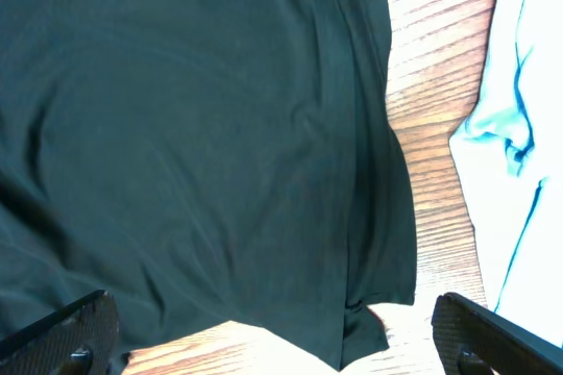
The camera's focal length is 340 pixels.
When the black cloth at <176, 170> is dragged toward the photo's centre, which side of it trails, right or left?
Options: left | right
left
Moving the light blue fabric garment at <531, 142> away from the photo's centre by pulling: which side is the puller on, left or right?
Options: right | left
right
